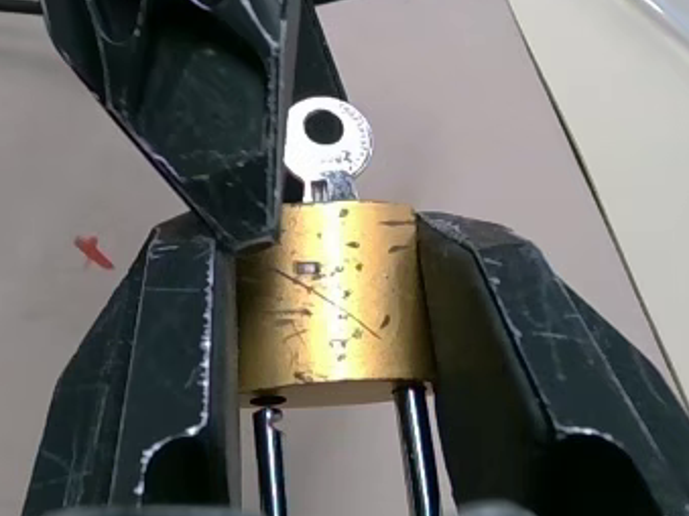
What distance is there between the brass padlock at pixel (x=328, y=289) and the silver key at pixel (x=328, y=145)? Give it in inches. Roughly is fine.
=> 1 in
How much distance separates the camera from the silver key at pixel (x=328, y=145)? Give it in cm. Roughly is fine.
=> 11 cm
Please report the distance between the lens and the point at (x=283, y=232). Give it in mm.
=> 94 mm
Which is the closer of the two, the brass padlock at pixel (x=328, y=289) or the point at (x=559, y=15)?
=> the brass padlock at pixel (x=328, y=289)
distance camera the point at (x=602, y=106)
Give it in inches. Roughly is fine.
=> 15 in
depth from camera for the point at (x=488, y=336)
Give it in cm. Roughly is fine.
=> 8 cm
